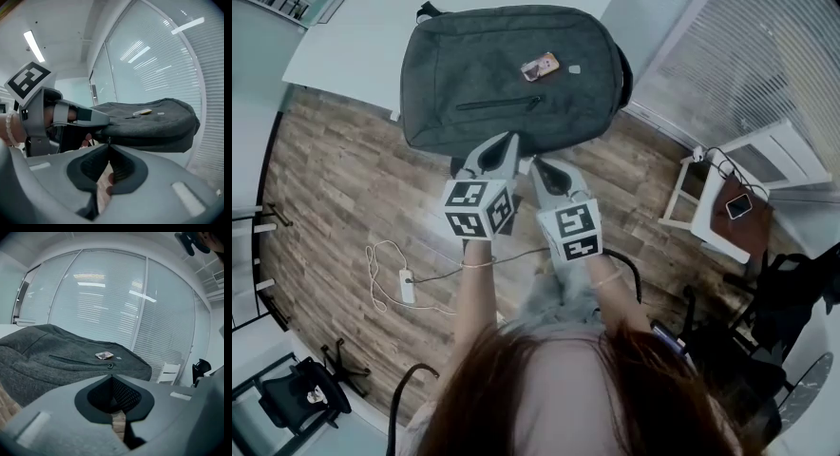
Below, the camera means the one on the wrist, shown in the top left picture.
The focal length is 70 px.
(1) Pick the farther one: the spot at <157, 129> or the spot at <109, 75>.
Solution: spot at <109, 75>
(2) Depth estimate for the spot at <60, 139>, please. Give it in cm.
Solution: 9.4
(3) Next: depth of the spot at <81, 61> minus depth of the spot at <113, 72>. Give it in cm.
Solution: 163.8
(4) Of the spot at <67, 119> and the spot at <58, 76>, which sits deeper in the scene?
Solution: spot at <58, 76>
(5) How far off is the spot at <113, 72> from the spot at <157, 129> (cm)?
Solution: 124.9
